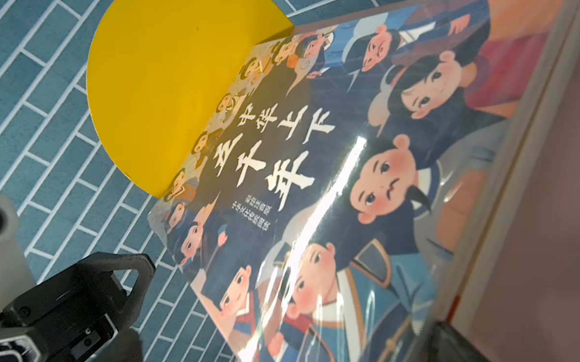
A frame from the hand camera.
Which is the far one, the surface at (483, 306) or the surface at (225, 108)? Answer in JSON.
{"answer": "surface at (225, 108)"}
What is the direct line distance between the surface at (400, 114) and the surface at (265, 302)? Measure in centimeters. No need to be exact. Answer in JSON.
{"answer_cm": 9}
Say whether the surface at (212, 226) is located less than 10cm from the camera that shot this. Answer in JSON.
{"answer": false}
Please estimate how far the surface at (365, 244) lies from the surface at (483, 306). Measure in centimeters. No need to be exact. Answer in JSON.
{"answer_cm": 4}
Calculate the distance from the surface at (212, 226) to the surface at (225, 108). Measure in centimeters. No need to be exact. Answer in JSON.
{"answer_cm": 11}
